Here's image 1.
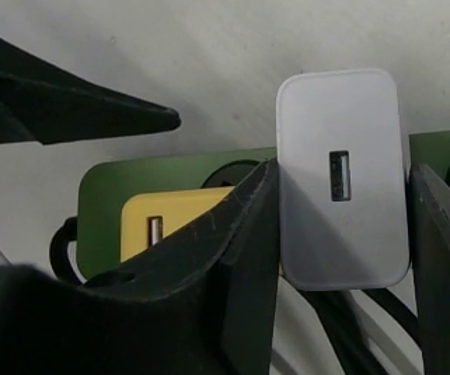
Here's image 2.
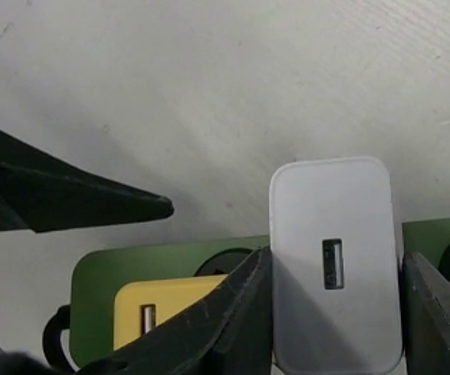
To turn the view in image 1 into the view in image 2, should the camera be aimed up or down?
up
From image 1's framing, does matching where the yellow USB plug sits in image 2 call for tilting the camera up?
yes
